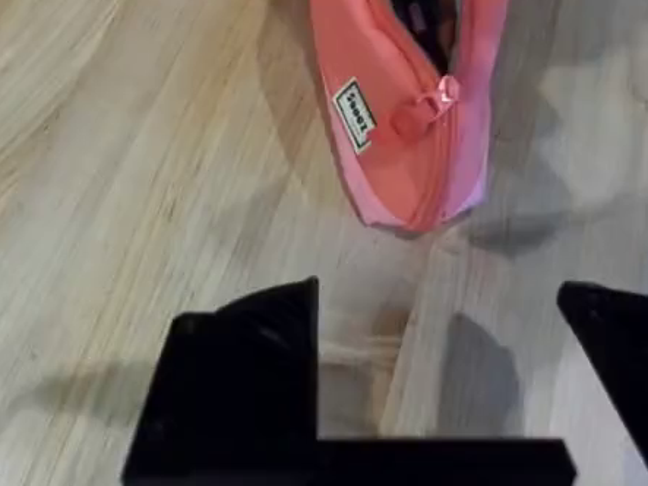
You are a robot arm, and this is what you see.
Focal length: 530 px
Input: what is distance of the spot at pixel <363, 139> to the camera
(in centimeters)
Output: 29.0 cm
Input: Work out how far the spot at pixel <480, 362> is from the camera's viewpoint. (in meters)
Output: 0.299 m
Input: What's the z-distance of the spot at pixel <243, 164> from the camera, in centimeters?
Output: 31.4 cm
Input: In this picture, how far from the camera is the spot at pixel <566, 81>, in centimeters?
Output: 36.7 cm
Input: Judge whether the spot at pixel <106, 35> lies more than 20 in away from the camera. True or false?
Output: false
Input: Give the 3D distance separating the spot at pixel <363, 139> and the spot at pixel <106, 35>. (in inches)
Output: 6.8 in
